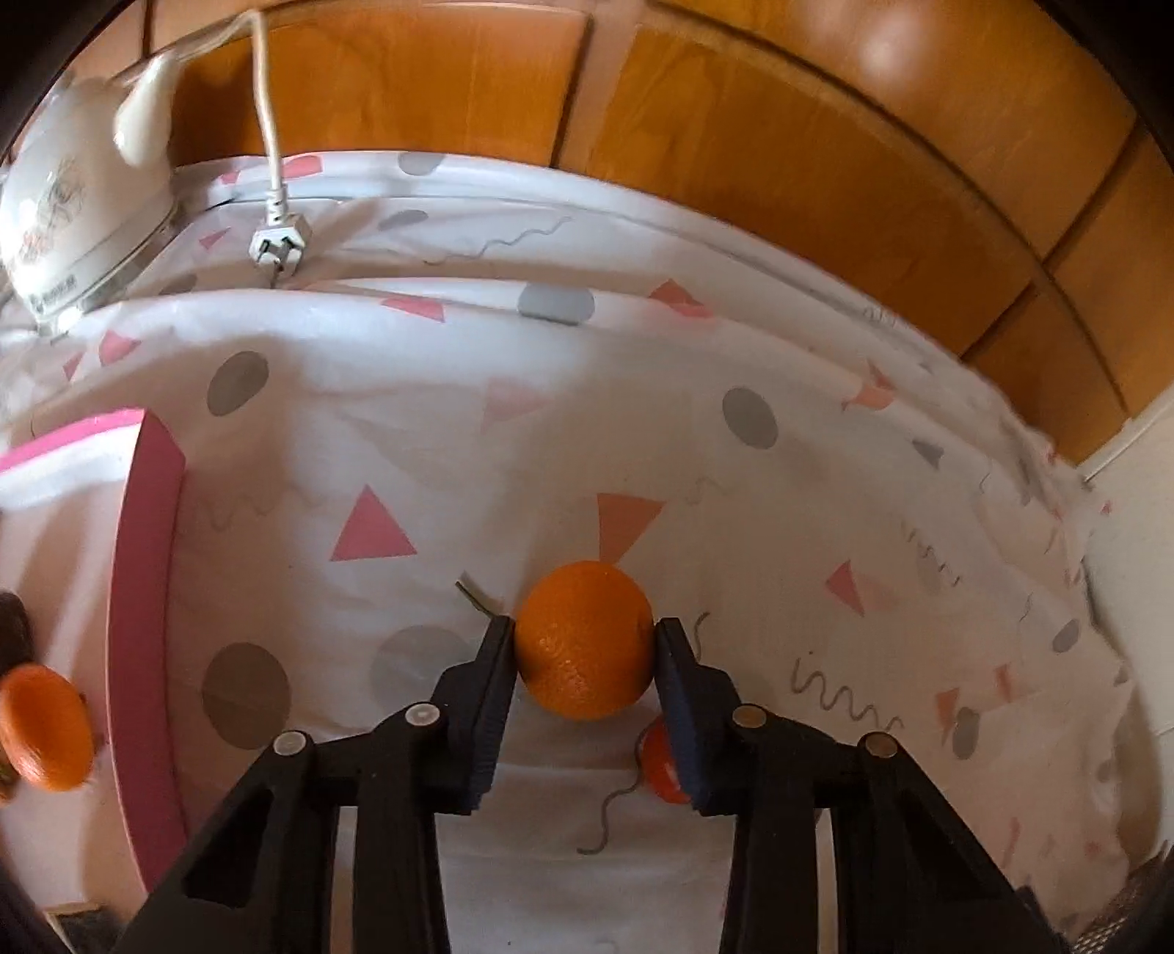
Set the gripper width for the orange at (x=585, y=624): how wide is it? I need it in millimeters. 33mm
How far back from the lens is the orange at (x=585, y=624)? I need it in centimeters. 10cm
